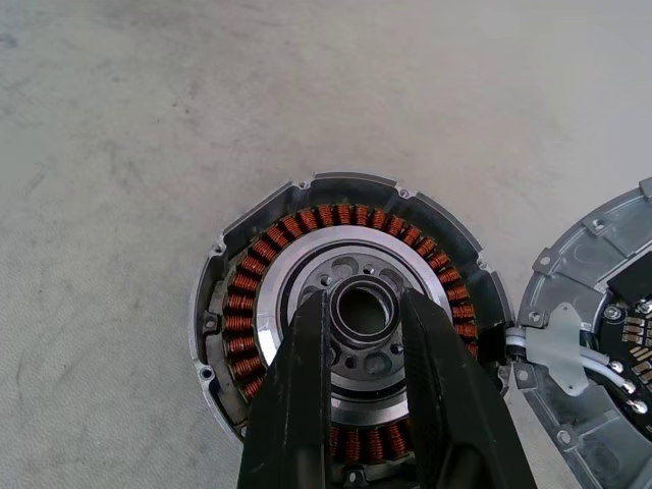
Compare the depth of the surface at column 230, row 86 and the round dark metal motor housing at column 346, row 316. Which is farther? The surface at column 230, row 86.
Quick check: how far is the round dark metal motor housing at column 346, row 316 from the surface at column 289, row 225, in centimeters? Approx. 3.0 cm.
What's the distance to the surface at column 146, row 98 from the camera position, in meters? Approx. 0.163 m.
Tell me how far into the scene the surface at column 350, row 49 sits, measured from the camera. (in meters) Approx. 0.205 m.
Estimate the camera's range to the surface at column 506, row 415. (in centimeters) Approx. 6.4 cm.
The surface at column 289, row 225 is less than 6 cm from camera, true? No.
